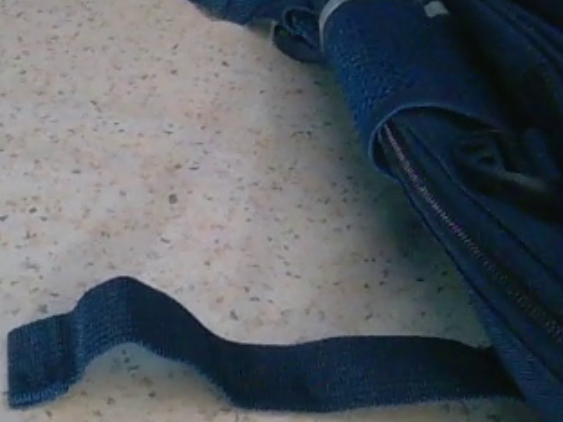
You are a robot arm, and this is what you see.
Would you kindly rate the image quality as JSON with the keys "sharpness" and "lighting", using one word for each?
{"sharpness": "soft", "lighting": "dim"}
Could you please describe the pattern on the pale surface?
The pale surface is covered in small, scattered darker speckles.
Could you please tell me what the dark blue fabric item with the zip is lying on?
A pale surface
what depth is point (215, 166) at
Roughly 11 inches
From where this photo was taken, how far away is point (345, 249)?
Roughly 10 inches
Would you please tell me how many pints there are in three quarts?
There are six pints in three quarts.
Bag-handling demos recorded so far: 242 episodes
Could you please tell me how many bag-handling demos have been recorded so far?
So far, 242 episodes have been recorded.
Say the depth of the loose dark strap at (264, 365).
Roughly 8 inches
